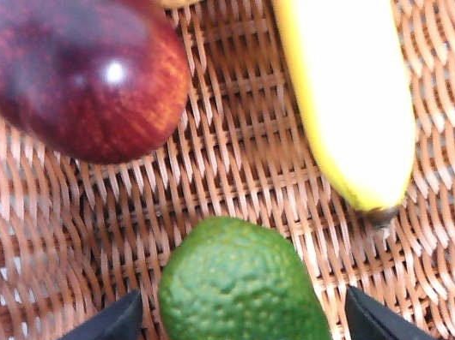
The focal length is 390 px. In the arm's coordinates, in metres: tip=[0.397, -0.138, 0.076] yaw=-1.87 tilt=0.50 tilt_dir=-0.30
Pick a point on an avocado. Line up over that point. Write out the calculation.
Avocado: pixel (246, 326)
Where the gripper would land: (248, 299)
Error right in the image: about -0.001 m
Error up in the image: about -0.007 m
Image right, in the arm's axes = (cos(yaw), sin(yaw)) = (cos(-1.87), sin(-1.87)) = (-0.295, -0.956)
Image up, in the arm's axes = (-sin(yaw), cos(yaw)) = (0.956, -0.295)
Move = error right * image right + error up * image up = -0.001 * (-0.295, -0.956) + (-0.007) * (0.956, -0.295) = (-0.006, 0.003) m
New position = tip + move = (0.397, -0.138) + (-0.006, 0.003) = (0.391, -0.135) m
Length of the move = sqrt((-0.006)^2 + 0.003^2) = 0.007 m
Lined up before the move (within 0.02 m)? 0.007 < 0.02, so yes
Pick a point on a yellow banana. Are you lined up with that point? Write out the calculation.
Yellow banana: pixel (349, 94)
Where the gripper would land: (248, 299)
Error right in the image: about 0.034 m
Error up in the image: about 0.068 m
Image right, in the arm's axes = (cos(yaw), sin(yaw)) = (cos(-1.87), sin(-1.87)) = (-0.295, -0.956)
Image up, in the arm's axes = (-sin(yaw), cos(yaw)) = (0.956, -0.295)
Move = error right * image right + error up * image up = 0.034 * (-0.295, -0.956) + 0.068 * (0.956, -0.295) = (0.055, -0.053) m
New position = tip + move = (0.397, -0.138) + (0.055, -0.053) = (0.452, -0.191) m
Length of the move = sqrt(0.055^2 + (-0.053)^2) = 0.076 m
Lined up (within 0.02 m)? 0.076 >= 0.02, so no
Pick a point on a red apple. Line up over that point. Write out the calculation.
Red apple: pixel (75, 77)
Where the gripper would land: (248, 299)
Error right in the image: about -0.049 m
Error up in the image: about 0.063 m
Image right, in the arm's axes = (cos(yaw), sin(yaw)) = (cos(-1.87), sin(-1.87)) = (-0.295, -0.956)
Image up, in the arm's axes = (-sin(yaw), cos(yaw)) = (0.956, -0.295)
Move = error right * image right + error up * image up = -0.049 * (-0.295, -0.956) + 0.063 * (0.956, -0.295) = (0.075, 0.028) m
New position = tip + move = (0.397, -0.138) + (0.075, 0.028) = (0.472, -0.110) m
Length of the move = sqrt(0.075^2 + 0.028^2) = 0.080 m
Lined up before the move (within 0.02 m)? 0.080 >= 0.02, so no
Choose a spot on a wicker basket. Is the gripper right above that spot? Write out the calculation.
Wicker basket: pixel (246, 163)
Where the gripper would land: (248, 299)
Error right in the image: about 0.000 m
Error up in the image: about 0.055 m
Image right, in the arm's axes = (cos(yaw), sin(yaw)) = (cos(-1.87), sin(-1.87)) = (-0.295, -0.956)
Image up, in the arm's axes = (-sin(yaw), cos(yaw)) = (0.956, -0.295)
Move = error right * image right + error up * image up = 0.000 * (-0.295, -0.956) + 0.055 * (0.956, -0.295) = (0.053, -0.016) m
New position = tip + move = (0.397, -0.138) + (0.053, -0.016) = (0.450, -0.154) m
Length of the move = sqrt(0.053^2 + (-0.016)^2) = 0.055 m
Lined up (within 0.02 m)? 0.055 >= 0.02, so no
